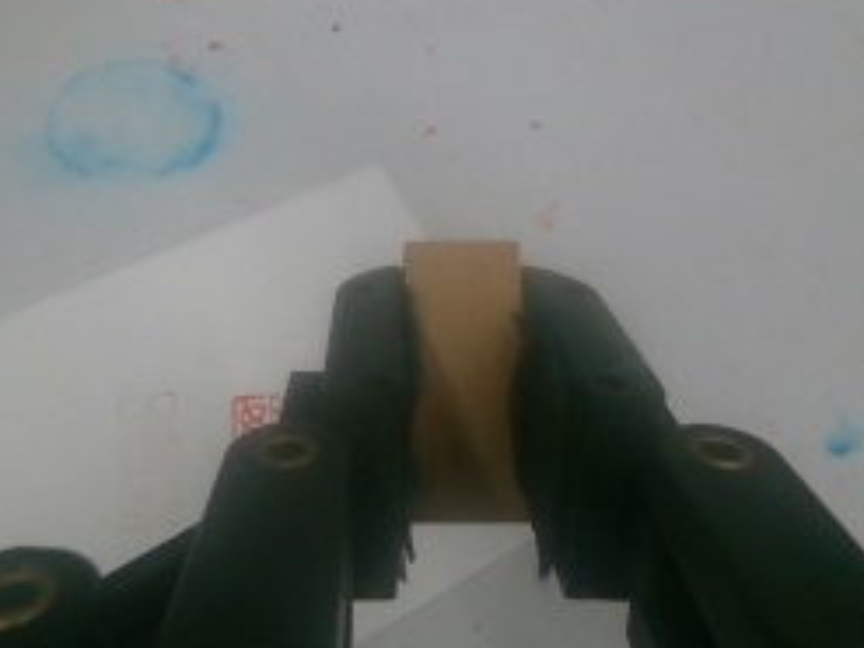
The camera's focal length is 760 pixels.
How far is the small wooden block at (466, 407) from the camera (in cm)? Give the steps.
Actual size ≈ 3.5 cm
Endpoints: (462, 241), (470, 518)
Apparent size = √((470 - 462)² + (518 - 241)²) = 277 px
Depth = focal length × actual size / apparent size = 760 × 3.5 / 277 = 9.6 cm
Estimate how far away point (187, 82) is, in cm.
22.5
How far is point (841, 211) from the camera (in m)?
0.227
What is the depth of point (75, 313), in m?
0.187
